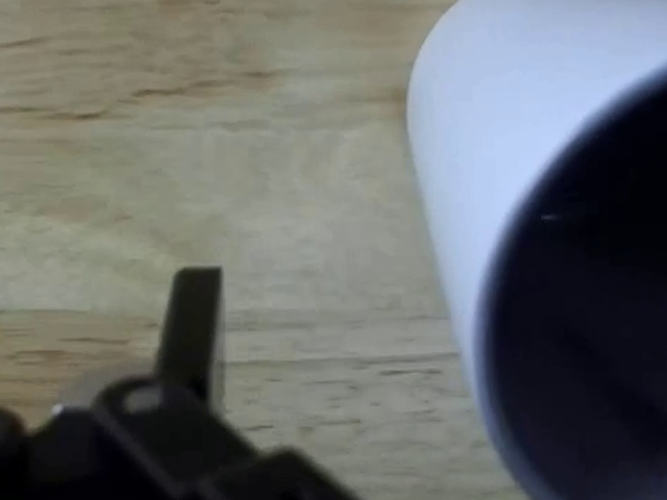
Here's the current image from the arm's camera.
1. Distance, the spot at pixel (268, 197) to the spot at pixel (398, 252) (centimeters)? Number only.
3.8
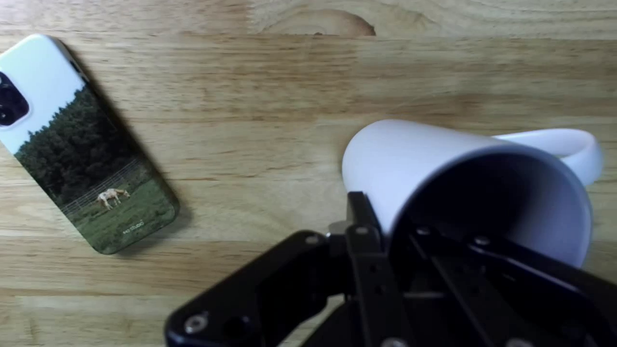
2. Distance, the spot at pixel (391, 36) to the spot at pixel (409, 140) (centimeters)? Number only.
9.3
